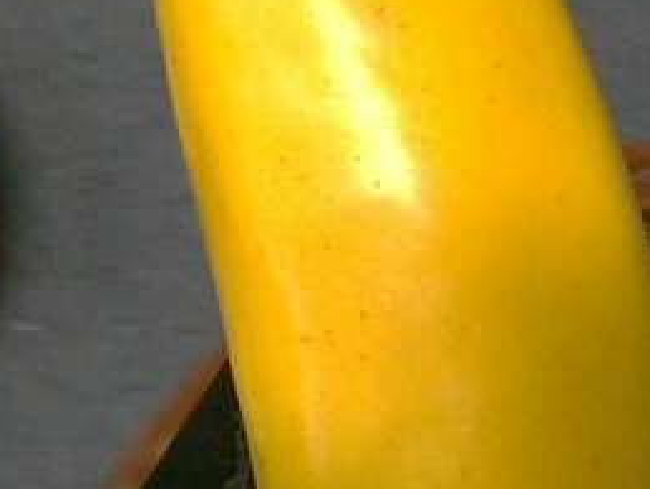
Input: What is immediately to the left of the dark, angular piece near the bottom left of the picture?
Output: A curved orange-brown edge
Input: Tell me the distance from the viewpoint to the point near 404,205. Answer in centimeters.
Output: Approximately 7.2 cm
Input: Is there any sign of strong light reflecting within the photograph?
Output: Yes, there is a bright, glossy highlight near the upper middle of the photograph.
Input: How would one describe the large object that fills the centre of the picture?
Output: A smooth yellow object with small specks
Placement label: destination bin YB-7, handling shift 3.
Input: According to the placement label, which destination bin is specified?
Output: The specified destination bin is YB-7.
